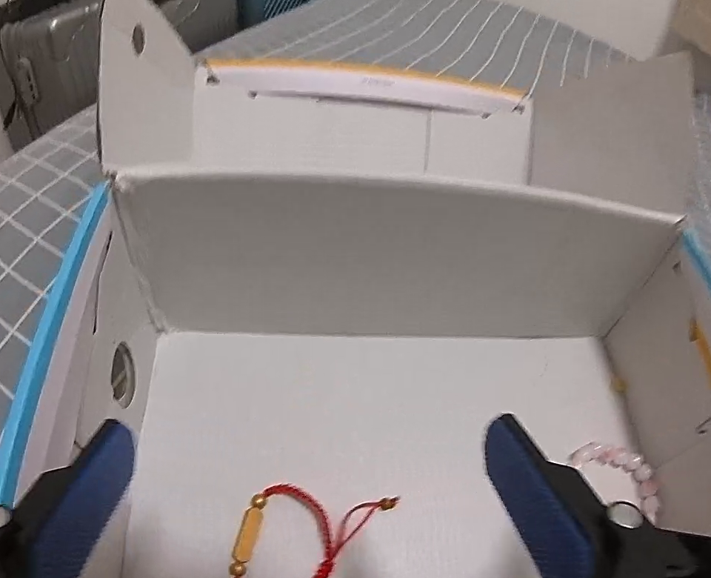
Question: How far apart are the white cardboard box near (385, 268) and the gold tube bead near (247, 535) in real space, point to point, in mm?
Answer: 156 mm

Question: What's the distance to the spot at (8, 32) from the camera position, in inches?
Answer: 18.0 in

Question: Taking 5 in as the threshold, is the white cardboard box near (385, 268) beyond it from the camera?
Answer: yes

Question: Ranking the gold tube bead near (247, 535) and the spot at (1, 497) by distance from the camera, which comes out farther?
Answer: the gold tube bead near (247, 535)

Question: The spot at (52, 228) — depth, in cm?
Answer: 31.3 cm

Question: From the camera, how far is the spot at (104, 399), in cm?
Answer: 18.1 cm

